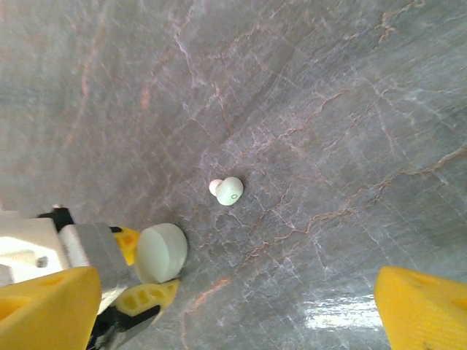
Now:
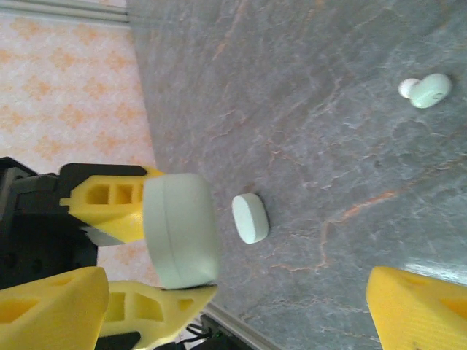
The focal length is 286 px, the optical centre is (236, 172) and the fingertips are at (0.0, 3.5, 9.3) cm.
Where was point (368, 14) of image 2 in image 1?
[180, 122]
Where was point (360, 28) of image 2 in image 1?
[177, 133]
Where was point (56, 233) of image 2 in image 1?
out of view
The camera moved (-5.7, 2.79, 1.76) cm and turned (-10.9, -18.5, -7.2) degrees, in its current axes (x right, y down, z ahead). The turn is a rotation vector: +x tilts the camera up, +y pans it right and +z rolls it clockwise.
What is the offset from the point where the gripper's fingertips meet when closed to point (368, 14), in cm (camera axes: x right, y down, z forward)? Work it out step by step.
In image 1: (180, 122)
Lens distortion: small
Without the rotation = (180, 122) rotated by (10.9, 18.5, 7.2) degrees = (283, 62)
Shift in x = 283 - 368 = -85 px
Pixels from centre = 283 - 236 = 47 px
Depth = (focal length * move right - pixels from centre * move ahead) / shift = (286 * (-5.7) - 47 * 1.76) / (-85) = (-1630.2 - 82.72) / (-85) = -1712.92 / (-85) = 20.2 cm
Right of the camera ≈ 9.4 cm
Down from the camera ≈ -11.3 cm
Offset = (right, down, depth) - fingertips = (9.4, -11.3, 20.2) - (0.0, 3.5, 9.3) = (9.4, -14.8, 10.9) cm
Is that point where the fingertips would close? no
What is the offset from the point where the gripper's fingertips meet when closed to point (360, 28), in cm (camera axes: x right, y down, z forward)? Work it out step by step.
In image 1: (177, 133)
Lens distortion: small
Without the rotation = (177, 133) rotated by (10.9, 18.5, 7.2) degrees = (279, 74)
Shift in x = 279 - 360 = -81 px
Pixels from centre = 279 - 236 = 43 px
Depth = (focal length * move right - pixels from centre * move ahead) / shift = (286 * (-5.7) - 43 * 1.76) / (-81) = (-1630.2 - 75.68) / (-81) = -1705.88 / (-81) = 21.1 cm
Right of the camera = (x - centre x) * depth / focal length = (360 - 236) * 21.1 / 286 = 9.1 cm
Down from the camera = (y - centre y) * depth / focal length = (28 - 172) * 21.1 / 286 = -10.6 cm
Offset = (right, down, depth) - fingertips = (9.1, -10.6, 21.1) - (0.0, 3.5, 9.3) = (9.1, -14.1, 11.8) cm
Is that point where the fingertips would close? no
